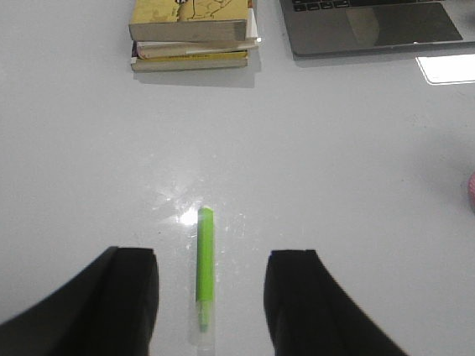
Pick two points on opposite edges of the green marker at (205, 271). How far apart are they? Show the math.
Physical size: about 12.6 cm
Opposite edges: (204, 343), (206, 207)
Size in pixels = sqrt((206 - 204)^2 + (343 - 207)^2) = 136 px
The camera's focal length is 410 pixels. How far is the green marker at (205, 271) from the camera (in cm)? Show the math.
Distance = focal length * physical size / size in pixels = 410 * 12.6 / 136 = 38.0 cm
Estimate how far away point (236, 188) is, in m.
0.44
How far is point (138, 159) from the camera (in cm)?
46.7
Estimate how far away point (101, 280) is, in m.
0.10
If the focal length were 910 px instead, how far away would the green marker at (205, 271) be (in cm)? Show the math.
Distance = focal length * physical size / size in pixels = 910 * 12.6 / 136 = 84.3 cm
